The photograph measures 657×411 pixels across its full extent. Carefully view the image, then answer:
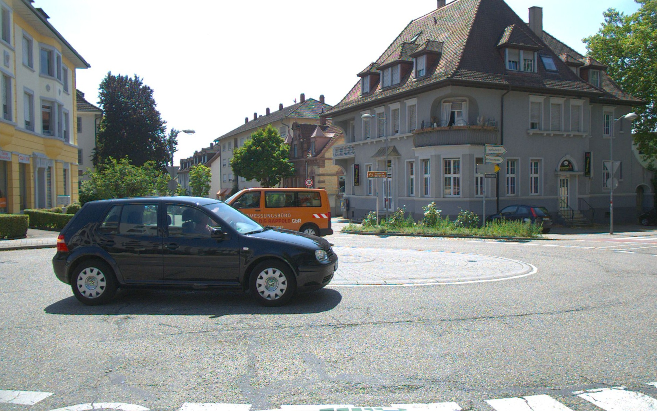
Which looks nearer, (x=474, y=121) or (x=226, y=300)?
(x=226, y=300)

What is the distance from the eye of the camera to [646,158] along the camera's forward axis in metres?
45.2

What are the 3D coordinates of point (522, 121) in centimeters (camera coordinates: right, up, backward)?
(1186, 480, -3467)

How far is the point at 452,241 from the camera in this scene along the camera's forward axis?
22.3 metres

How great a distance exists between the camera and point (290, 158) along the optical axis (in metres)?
59.4

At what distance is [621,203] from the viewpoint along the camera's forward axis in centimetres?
4114

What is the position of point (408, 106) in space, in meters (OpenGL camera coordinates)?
(4.91, 5.99, -36.39)

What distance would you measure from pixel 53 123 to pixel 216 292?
105 feet

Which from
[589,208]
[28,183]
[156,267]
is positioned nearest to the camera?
[156,267]

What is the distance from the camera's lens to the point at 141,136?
2098 inches

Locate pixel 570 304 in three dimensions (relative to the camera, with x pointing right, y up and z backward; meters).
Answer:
(3.37, -1.40, -7.86)

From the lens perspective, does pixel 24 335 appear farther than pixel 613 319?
No

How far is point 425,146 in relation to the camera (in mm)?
33381

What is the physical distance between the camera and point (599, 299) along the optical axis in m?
8.45

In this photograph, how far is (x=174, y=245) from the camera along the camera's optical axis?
24.5ft

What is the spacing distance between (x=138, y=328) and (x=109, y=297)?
2101 millimetres

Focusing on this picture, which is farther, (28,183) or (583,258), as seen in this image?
(28,183)

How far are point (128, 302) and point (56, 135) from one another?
3104 cm

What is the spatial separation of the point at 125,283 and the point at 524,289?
20.5 ft

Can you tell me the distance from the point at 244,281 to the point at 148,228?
1.54 meters

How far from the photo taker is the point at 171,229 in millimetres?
8532

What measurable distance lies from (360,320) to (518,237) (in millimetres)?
18433

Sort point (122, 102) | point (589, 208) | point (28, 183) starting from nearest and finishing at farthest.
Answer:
point (28, 183) < point (589, 208) < point (122, 102)
